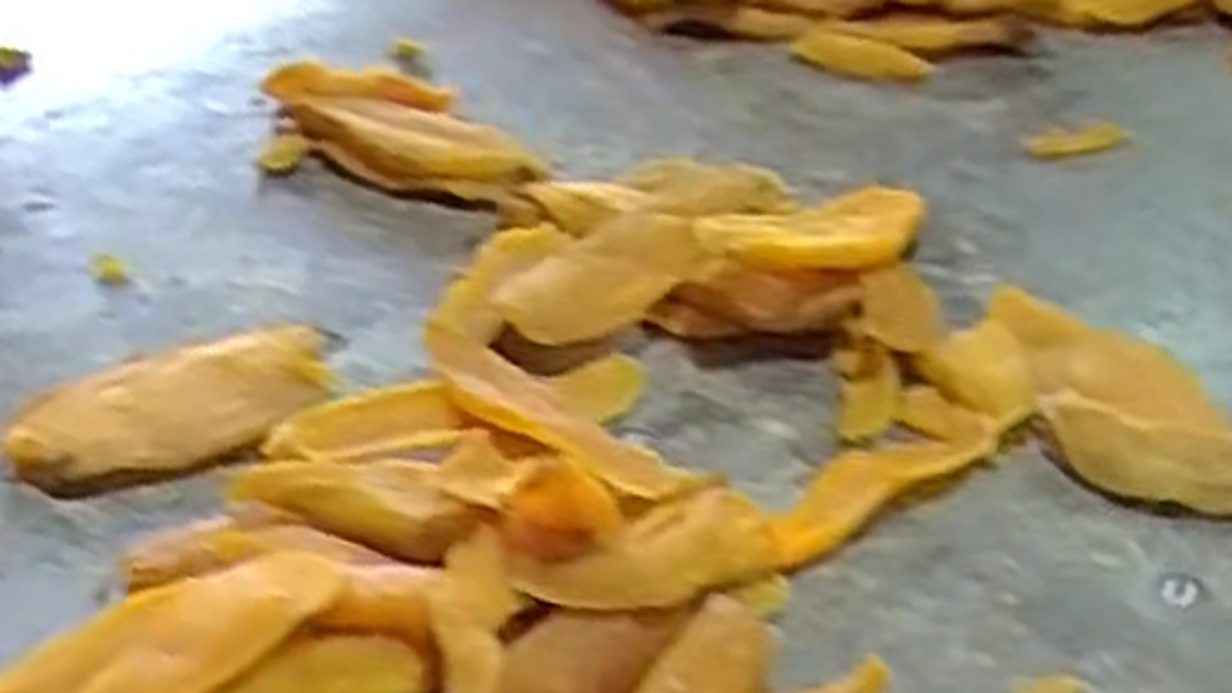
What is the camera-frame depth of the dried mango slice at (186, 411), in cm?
51.3
